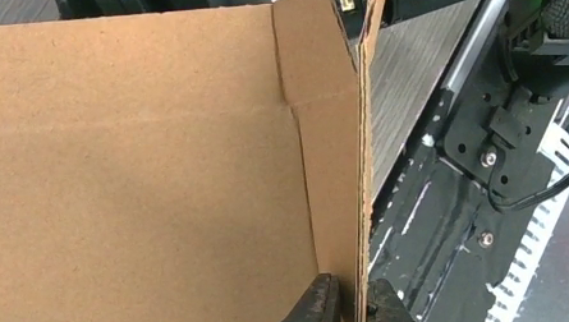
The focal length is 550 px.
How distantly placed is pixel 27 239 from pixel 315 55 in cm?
9.0

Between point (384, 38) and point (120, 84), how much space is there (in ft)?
0.758

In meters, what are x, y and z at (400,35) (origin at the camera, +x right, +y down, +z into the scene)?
(0.075, -0.080, 0.355)

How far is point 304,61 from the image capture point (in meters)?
0.143

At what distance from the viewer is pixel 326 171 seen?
138mm

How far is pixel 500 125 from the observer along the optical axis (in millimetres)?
359

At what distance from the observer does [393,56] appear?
0.353 meters

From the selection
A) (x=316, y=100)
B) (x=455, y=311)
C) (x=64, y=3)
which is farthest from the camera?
(x=455, y=311)

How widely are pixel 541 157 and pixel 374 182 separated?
0.133 metres

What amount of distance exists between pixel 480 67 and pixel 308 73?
0.256m

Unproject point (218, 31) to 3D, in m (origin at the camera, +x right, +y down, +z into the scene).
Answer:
(-0.017, -0.034, 0.155)

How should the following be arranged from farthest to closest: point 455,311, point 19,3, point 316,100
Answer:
1. point 455,311
2. point 19,3
3. point 316,100

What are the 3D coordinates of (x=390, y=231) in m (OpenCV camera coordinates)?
(0.068, 0.045, 0.344)

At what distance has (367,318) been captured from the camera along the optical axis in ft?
0.343

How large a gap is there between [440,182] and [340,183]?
0.240 metres

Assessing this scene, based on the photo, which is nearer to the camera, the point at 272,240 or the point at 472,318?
the point at 272,240

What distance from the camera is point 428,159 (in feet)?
1.165

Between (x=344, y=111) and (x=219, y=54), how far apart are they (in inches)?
1.63

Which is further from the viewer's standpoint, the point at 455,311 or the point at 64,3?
the point at 455,311

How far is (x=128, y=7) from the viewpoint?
0.169 meters

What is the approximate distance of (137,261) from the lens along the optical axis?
0.151m

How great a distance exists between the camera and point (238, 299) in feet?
0.480

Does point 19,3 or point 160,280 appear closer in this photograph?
point 160,280
